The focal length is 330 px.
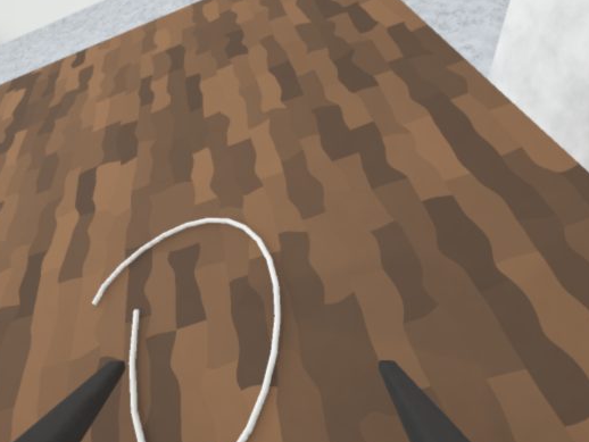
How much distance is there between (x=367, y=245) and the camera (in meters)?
0.191

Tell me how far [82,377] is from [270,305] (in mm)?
118

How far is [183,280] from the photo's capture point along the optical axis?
20.5 centimetres

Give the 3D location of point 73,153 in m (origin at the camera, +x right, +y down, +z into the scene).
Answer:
(-0.218, -0.065, 0.319)

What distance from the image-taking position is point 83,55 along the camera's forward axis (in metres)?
0.454

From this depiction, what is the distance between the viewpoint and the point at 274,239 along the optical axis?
0.682 ft

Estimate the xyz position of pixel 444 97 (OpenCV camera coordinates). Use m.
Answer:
(0.105, -0.086, 0.247)

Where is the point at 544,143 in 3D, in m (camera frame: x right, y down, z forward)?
(0.145, -0.044, 0.206)

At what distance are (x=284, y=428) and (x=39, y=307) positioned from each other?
0.626 ft

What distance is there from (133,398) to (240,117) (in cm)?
22.3

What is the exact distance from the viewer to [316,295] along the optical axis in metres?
0.180

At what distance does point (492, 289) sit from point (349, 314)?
0.069m

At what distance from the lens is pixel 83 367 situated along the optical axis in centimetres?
18.4

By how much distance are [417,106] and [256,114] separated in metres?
0.127

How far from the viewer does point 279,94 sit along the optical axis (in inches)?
11.60

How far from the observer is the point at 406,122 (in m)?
0.241

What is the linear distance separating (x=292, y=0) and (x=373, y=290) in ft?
1.182

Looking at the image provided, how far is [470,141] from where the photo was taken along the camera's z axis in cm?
21.9
